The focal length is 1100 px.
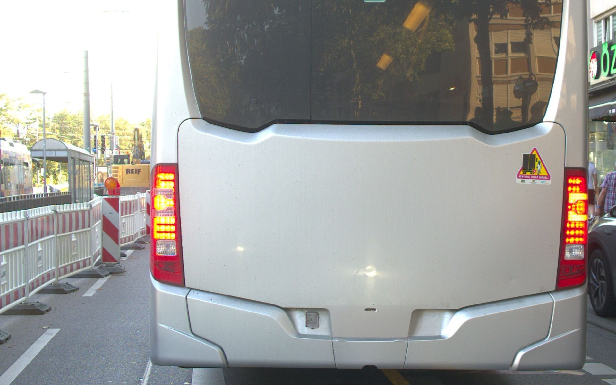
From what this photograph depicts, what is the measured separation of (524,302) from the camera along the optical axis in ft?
19.9

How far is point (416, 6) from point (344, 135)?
2.61ft

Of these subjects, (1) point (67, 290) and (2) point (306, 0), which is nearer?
(2) point (306, 0)

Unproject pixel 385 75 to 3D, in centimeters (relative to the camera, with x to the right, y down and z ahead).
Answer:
(44, -62, 609)

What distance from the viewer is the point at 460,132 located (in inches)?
242

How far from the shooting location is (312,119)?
606cm

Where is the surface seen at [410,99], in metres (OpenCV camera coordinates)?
(0.58, -0.49, 6.06)

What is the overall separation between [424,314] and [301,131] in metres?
1.37

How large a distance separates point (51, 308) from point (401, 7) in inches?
282

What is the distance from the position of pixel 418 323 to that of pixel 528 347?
0.63 m

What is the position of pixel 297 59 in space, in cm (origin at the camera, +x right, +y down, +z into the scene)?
(-5, -70, 604)

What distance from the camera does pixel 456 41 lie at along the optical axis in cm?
609

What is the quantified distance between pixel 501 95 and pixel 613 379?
3271mm

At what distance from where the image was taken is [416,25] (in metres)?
6.03

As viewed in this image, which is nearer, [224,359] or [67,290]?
[224,359]

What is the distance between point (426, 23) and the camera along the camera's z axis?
611cm

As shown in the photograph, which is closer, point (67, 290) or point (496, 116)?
point (496, 116)

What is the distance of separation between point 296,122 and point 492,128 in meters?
1.09

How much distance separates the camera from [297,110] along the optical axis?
606 cm

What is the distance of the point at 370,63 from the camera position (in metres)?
6.06

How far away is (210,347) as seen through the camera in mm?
6082
